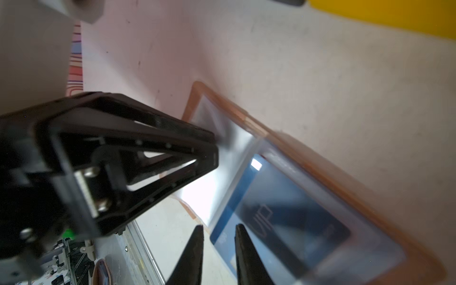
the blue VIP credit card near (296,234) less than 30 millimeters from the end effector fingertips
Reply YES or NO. NO.
